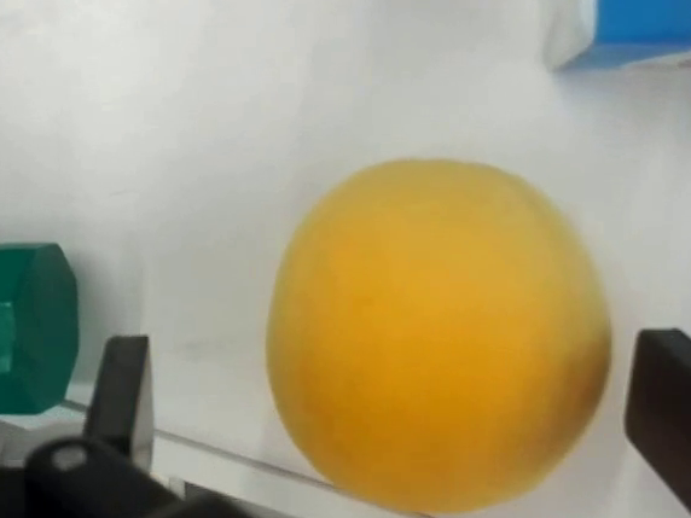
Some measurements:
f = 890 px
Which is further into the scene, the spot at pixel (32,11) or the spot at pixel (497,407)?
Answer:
The spot at pixel (32,11).
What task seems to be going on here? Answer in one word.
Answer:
Grasping
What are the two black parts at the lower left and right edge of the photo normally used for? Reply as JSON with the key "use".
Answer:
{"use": "gripping and holding objects"}
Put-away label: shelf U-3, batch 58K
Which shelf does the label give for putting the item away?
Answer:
Shelf U-3
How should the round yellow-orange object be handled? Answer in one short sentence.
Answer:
Hold it gently from both sides so it doesn't roll away.
